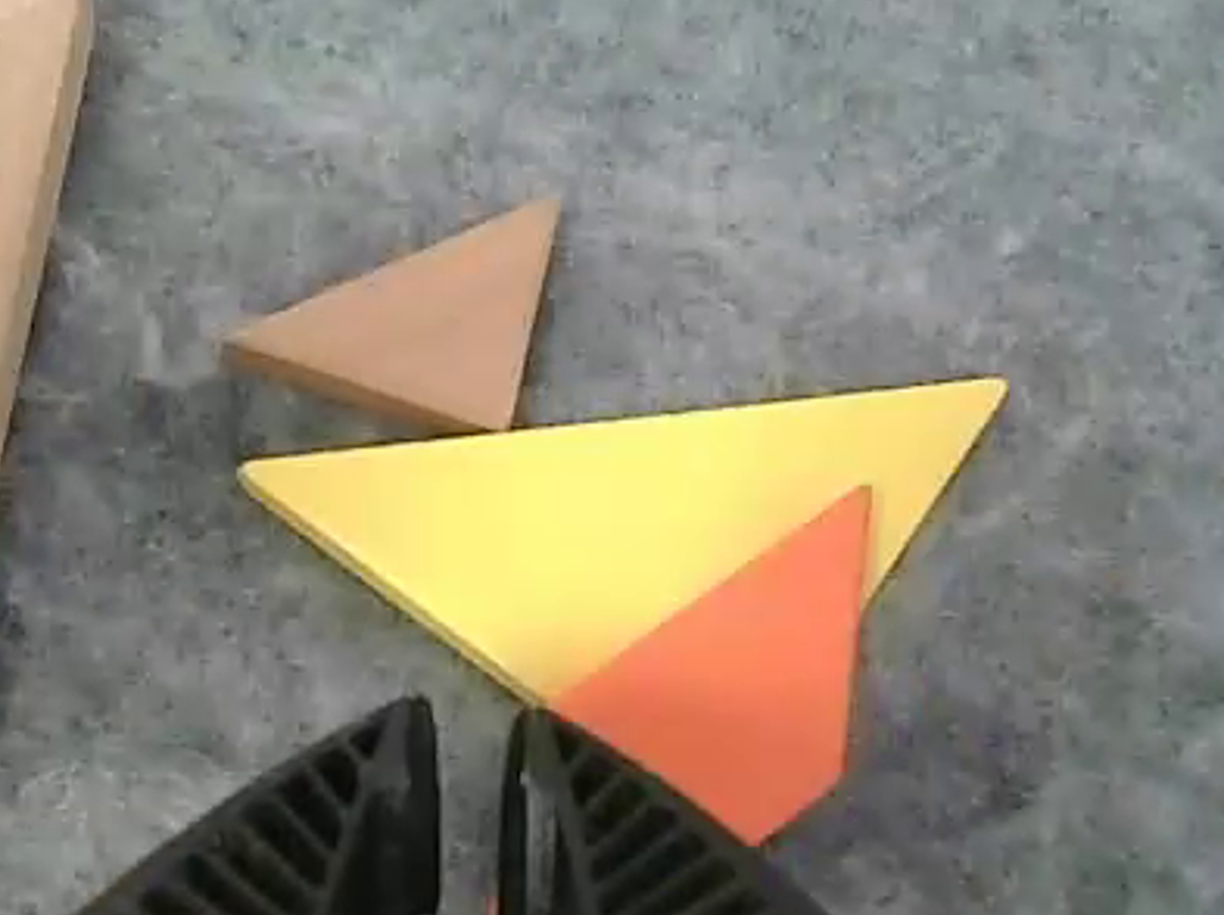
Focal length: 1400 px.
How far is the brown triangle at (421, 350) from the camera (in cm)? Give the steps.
True size ≈ 2.2 cm
Edge pixels: (385, 266), (456, 432)
Size in the image = √((456 - 385)² + (432 - 266)²) = 181 px
Depth = focal length · true size / size in the image = 1400 · 2.2 / 181 = 17.0 cm
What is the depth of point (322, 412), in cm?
17.2
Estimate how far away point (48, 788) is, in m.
0.155
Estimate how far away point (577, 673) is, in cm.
15.9
